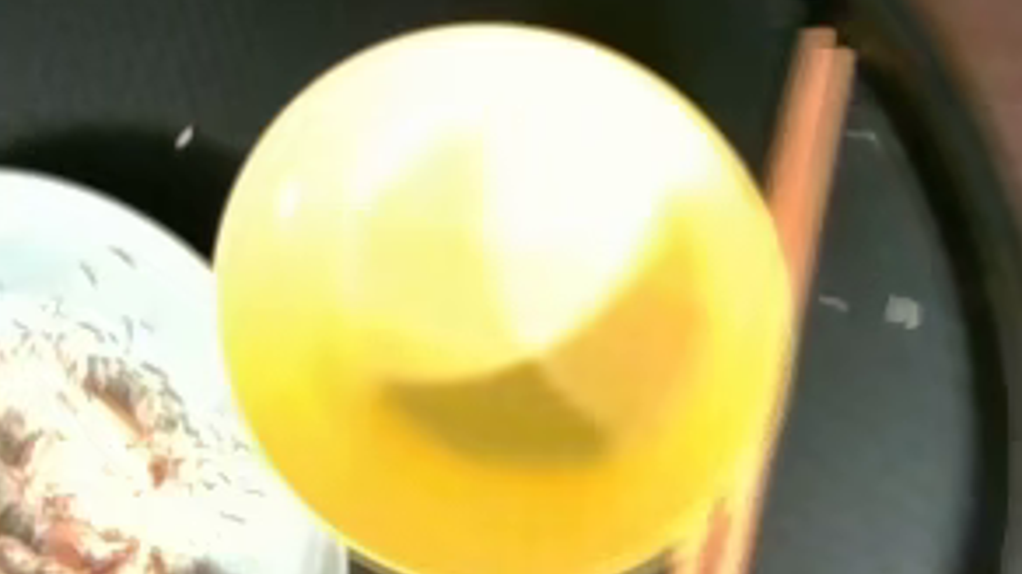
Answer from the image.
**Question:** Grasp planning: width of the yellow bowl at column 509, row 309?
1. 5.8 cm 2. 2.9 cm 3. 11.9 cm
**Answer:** 3. 11.9 cm

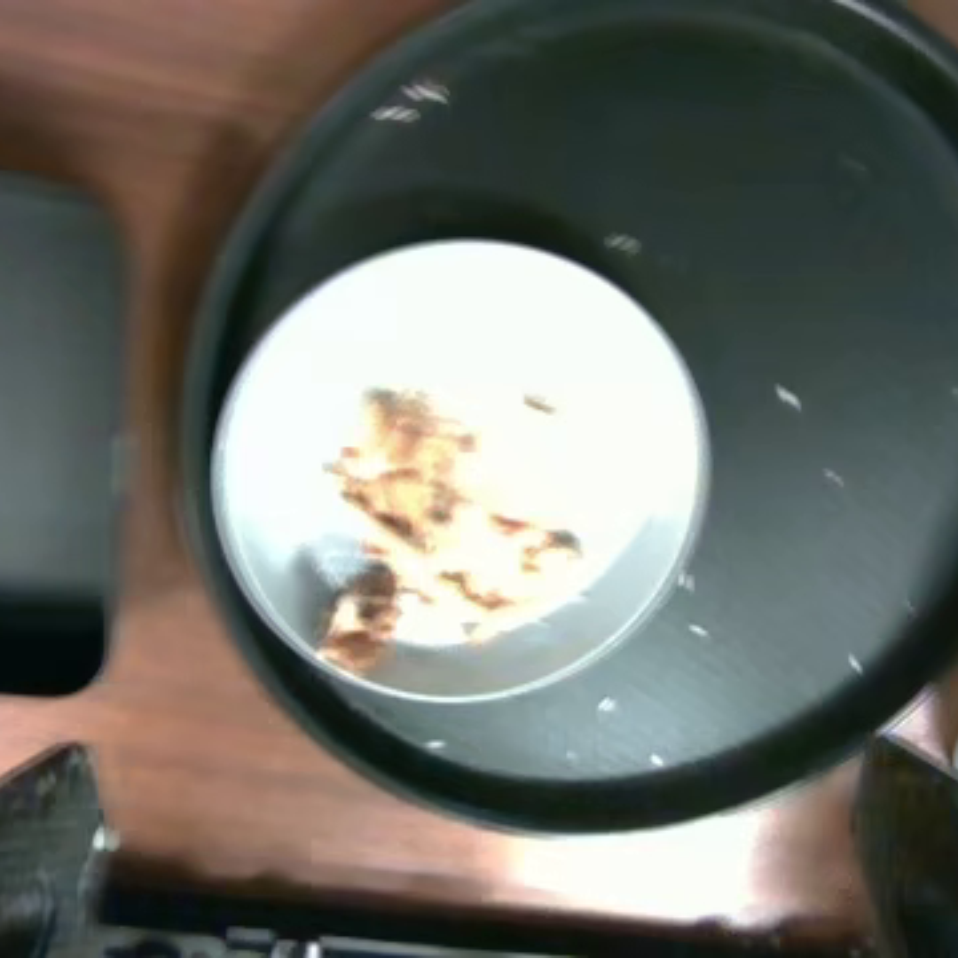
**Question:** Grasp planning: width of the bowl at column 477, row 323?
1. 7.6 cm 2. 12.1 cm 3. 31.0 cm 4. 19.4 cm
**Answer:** 4. 19.4 cm

